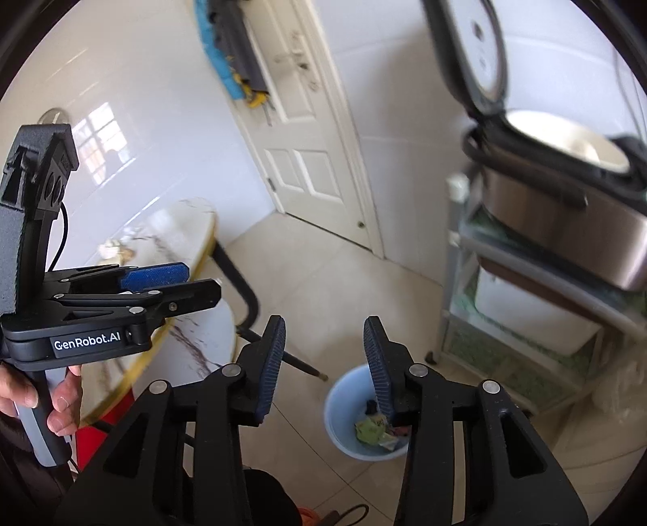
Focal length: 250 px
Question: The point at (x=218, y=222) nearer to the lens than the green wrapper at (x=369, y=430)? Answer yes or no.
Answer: no

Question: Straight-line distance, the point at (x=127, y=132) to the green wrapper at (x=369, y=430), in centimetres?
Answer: 183.8 centimetres

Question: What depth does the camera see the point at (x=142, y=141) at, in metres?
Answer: 1.080 metres

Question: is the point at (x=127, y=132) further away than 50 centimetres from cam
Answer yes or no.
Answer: yes

